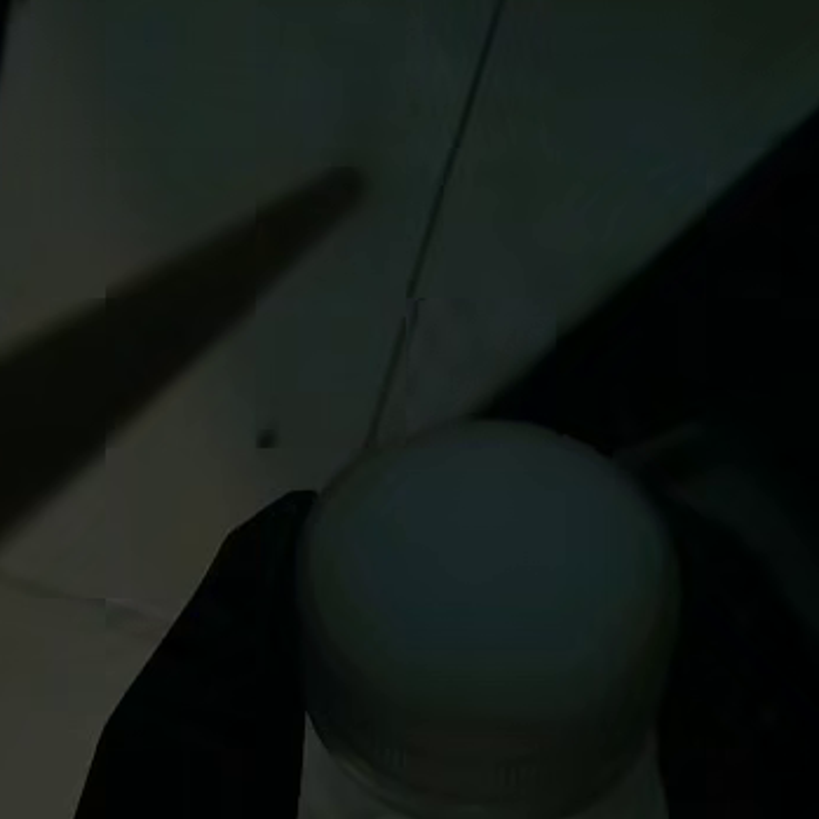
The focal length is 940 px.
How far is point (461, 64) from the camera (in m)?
0.579
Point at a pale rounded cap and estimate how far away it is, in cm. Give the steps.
Position in the image: (486, 597)
Edge pixels: (303, 626), (674, 626)
Apparent size = 674 − 303 = 371 px
Physical size ≈ 3.3 cm
Depth = focal length × physical size ÷ apparent size = 940 × 3.3 ÷ 371 = 8.4 cm
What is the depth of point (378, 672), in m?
0.078
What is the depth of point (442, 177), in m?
0.601
